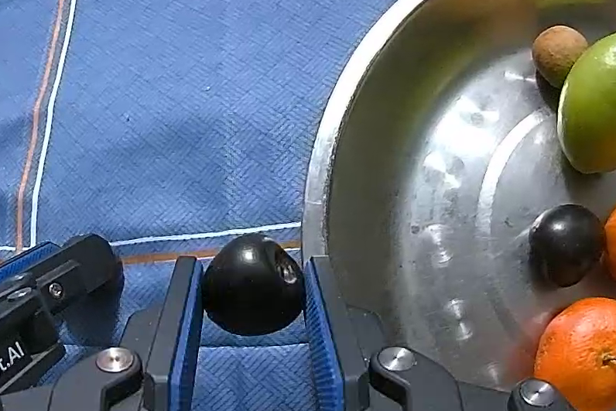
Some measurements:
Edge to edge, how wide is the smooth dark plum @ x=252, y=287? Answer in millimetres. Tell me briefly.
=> 26 millimeters, roughly.
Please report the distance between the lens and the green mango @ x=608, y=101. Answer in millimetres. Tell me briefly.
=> Close to 122 millimeters.
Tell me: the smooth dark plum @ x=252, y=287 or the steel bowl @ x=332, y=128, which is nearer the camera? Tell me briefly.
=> Should be the smooth dark plum.
